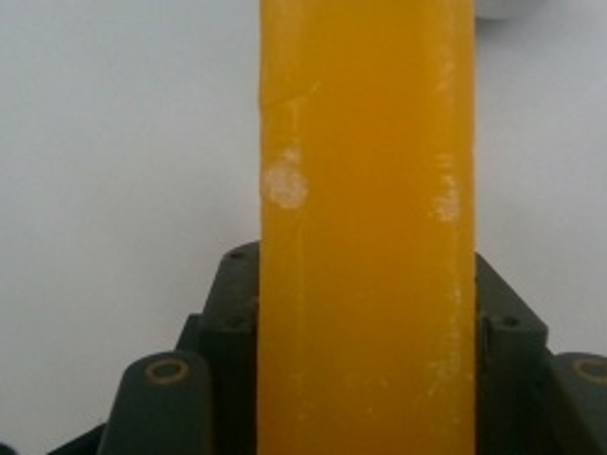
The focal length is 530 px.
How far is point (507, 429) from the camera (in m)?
0.078
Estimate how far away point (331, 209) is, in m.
0.075
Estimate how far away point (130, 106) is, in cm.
22.5
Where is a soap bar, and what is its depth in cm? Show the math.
Position in the image: (365, 346)
Endpoints: (260, 255), (473, 255)
Apparent size = 473 - 260 = 213 px
Physical size ~ 3.1 cm
Distance = focal length * physical size / apparent size = 530 * 3.1 / 213 = 7.7 cm
